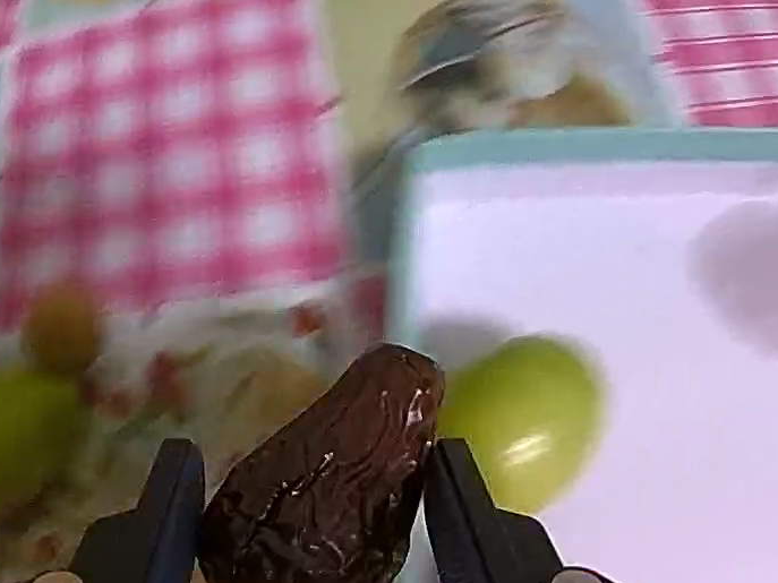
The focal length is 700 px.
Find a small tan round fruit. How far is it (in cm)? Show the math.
Location: (61, 332)
Edge pixels: (61, 282), (61, 375)
Apparent size = 375 - 282 = 93 px
Real size ≈ 2.7 cm
Distance = focal length * real size / apparent size = 700 * 2.7 / 93 = 20.3 cm
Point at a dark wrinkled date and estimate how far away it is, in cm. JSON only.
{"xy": [307, 526], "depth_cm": 10.0}
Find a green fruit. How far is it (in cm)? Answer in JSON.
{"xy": [521, 409], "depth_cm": 13.9}
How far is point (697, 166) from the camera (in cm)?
17.8
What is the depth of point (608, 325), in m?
0.18
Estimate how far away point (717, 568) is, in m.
0.14
